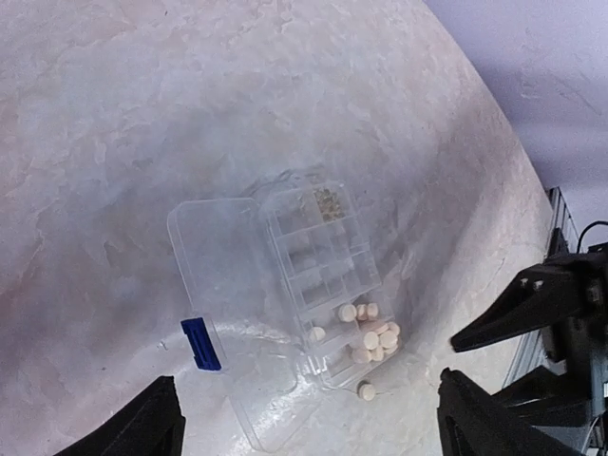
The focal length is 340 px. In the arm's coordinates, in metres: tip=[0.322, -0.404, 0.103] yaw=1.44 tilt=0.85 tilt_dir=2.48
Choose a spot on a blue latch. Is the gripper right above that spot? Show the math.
Blue latch: pixel (200, 345)
Going straight down, the gripper lands at: (221, 357)
Error right in the image ≈ -0.020 m
Error up in the image ≈ 0.012 m
Image right, in the arm's axes = (cos(yaw), sin(yaw)) = (cos(1.44), sin(1.44)) = (0.130, 0.991)
Image up, in the arm's axes = (-sin(yaw), cos(yaw)) = (-0.991, 0.130)
Move = error right × image right + error up × image up = -0.020 × (0.130, 0.991) + 0.012 × (-0.991, 0.130) = (-0.014, -0.018) m
Target = tip + move = (0.322, -0.404) + (-0.014, -0.018) = (0.308, -0.422) m
Length of the move = √((-0.014)² + (-0.018)²) = 0.023 m
Lined up (within 0.02 m)? 0.023 ≥ 0.02, so no
